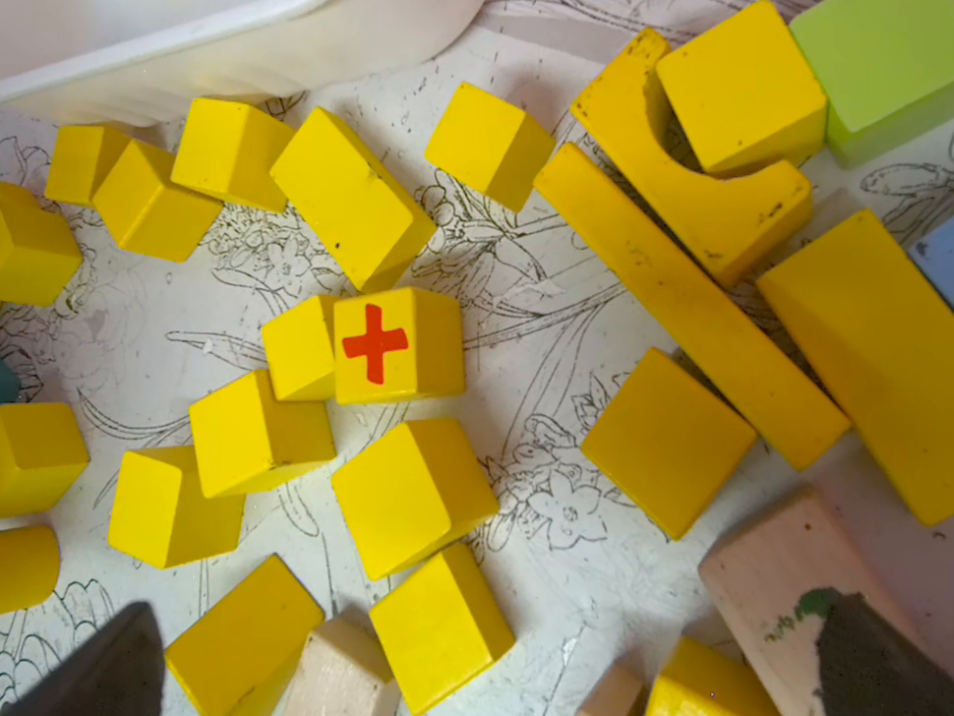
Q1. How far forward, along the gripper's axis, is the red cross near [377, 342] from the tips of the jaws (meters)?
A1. To be level with the red cross near [377, 342], the gripper must still advance 0.098 m.

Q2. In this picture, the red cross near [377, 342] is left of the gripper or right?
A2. With respect to the fingers, the red cross near [377, 342] is located on the left.

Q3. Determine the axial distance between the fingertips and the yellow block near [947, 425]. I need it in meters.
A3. The gripper's remaining advance to be level with the yellow block near [947, 425] is 0.051 m.

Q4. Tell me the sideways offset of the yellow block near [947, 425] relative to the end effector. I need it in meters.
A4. The off-center distance of the yellow block near [947, 425] from the gripper centerline is 0.098 m right.

